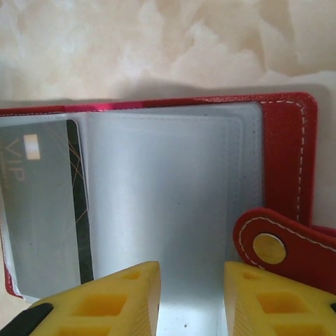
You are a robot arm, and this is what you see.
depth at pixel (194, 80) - 96mm
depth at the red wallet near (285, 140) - 81mm
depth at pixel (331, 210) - 81mm
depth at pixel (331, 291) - 69mm
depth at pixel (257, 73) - 85mm
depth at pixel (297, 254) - 73mm
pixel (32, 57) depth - 133mm
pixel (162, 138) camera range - 99mm
